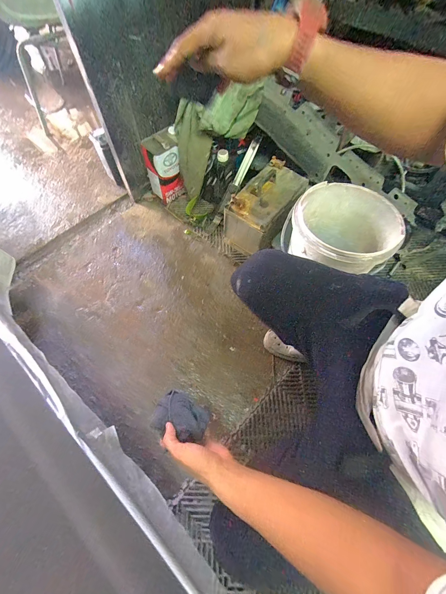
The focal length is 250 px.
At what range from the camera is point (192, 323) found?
2.918 ft

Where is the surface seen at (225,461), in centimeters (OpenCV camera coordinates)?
(0.4, 26.6, 40.5)

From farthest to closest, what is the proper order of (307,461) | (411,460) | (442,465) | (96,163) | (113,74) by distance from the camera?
(96,163) → (113,74) → (307,461) → (411,460) → (442,465)

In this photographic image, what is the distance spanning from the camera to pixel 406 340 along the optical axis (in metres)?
0.344

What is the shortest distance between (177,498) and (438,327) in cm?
71.3

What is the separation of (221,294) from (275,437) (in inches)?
19.35

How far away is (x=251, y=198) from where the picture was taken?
2.758 feet

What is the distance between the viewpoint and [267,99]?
2.603 feet

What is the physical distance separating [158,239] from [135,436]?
2.329 feet

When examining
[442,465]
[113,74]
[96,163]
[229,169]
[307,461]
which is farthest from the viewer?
[96,163]

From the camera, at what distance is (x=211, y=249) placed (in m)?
1.011

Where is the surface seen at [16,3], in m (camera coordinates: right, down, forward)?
(-0.834, -1.188, 1.012)

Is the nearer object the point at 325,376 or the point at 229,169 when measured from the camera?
the point at 325,376

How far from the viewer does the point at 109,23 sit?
2.185 ft

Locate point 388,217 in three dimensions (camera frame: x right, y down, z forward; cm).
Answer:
(46.3, -22.3, 70.3)

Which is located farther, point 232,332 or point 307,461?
point 232,332

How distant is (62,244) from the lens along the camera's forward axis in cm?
100.2

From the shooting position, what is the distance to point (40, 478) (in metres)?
0.339

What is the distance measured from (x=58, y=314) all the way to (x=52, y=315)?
0.018 m

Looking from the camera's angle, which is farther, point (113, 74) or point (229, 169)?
point (229, 169)

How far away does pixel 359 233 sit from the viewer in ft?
2.598

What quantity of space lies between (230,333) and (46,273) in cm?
73.5

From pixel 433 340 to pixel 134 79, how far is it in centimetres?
104.8
